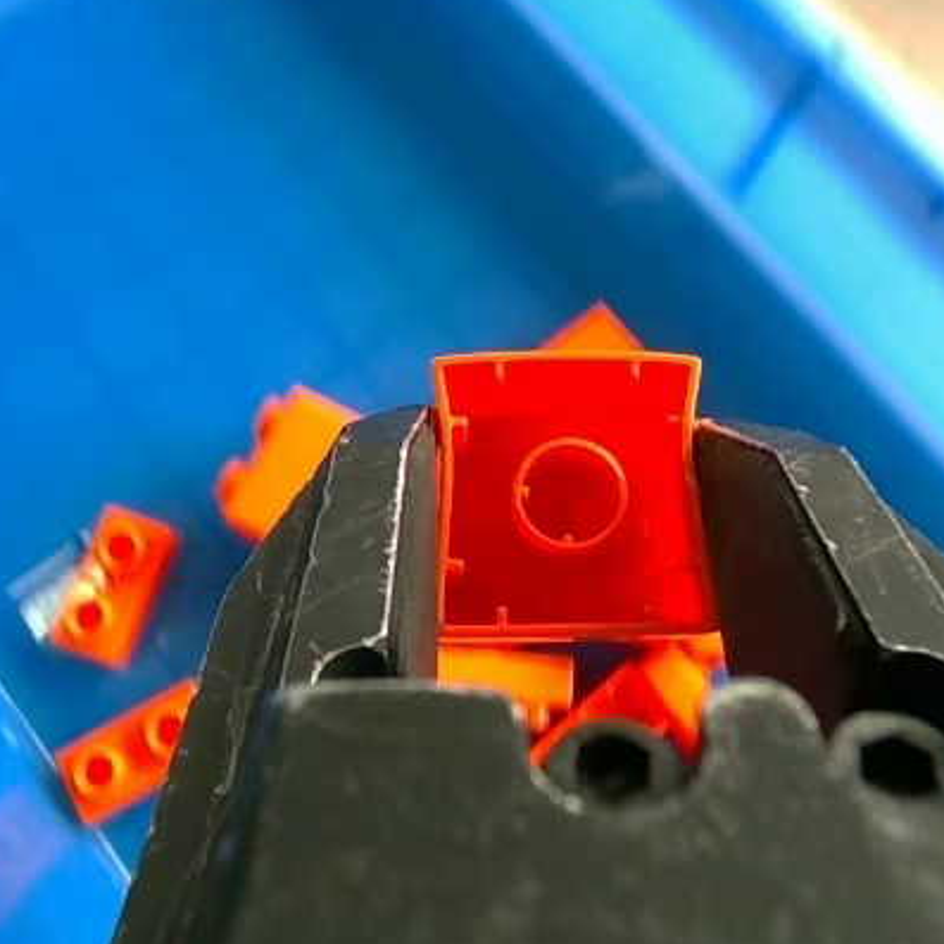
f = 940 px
How wide is the orange toy brick @ column 112, row 590 where the fingers would close on it (mm)?
17 mm
Along whichever side is longest, how long is the orange toy brick @ column 112, row 590 (mm)?
30 mm
